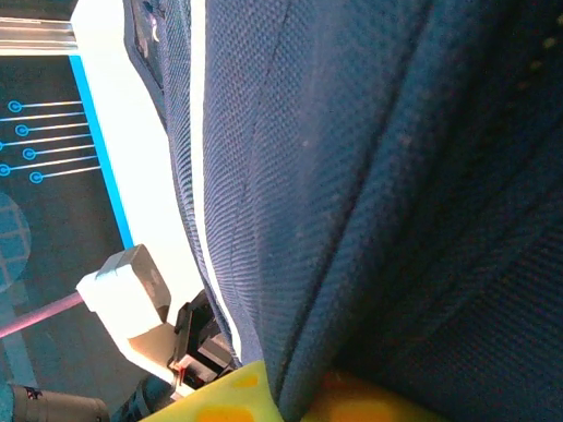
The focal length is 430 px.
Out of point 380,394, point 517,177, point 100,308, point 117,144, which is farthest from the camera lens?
point 117,144

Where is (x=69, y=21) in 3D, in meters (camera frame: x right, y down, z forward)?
(-0.327, -0.292, 0.667)

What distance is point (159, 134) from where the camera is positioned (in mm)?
496

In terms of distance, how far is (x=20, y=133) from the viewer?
2.134ft

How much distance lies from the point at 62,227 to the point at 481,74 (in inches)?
28.64

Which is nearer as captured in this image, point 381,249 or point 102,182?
point 381,249

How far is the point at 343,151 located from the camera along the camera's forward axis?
0.047 metres

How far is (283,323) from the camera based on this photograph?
6.2 cm

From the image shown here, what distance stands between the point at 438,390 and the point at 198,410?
0.124ft

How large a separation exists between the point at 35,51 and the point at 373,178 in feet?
2.493

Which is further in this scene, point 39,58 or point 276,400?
point 39,58

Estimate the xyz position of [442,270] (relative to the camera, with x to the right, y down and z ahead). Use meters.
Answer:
(0.020, 0.007, 0.052)

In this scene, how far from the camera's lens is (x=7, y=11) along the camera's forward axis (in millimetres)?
610

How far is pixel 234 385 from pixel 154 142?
0.470m

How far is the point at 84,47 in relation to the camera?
2.031ft

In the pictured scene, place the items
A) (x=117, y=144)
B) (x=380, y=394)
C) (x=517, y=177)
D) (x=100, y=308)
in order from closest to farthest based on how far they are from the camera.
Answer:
(x=517, y=177) < (x=380, y=394) < (x=100, y=308) < (x=117, y=144)

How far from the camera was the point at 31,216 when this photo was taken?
0.645m

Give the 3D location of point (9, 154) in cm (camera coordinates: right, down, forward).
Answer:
(-40.5, -8.4, 63.8)

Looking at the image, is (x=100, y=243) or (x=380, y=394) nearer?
(x=380, y=394)

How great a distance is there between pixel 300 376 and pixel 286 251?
0.062ft

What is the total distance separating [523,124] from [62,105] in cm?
76.8

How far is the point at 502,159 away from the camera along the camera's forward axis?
0.044 meters

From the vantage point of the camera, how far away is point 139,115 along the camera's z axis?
1.728 feet
